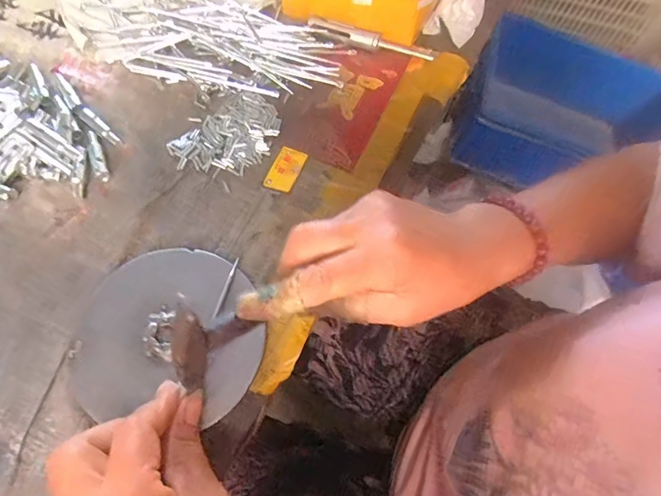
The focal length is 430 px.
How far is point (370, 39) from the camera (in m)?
0.439
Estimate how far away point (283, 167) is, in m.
0.368
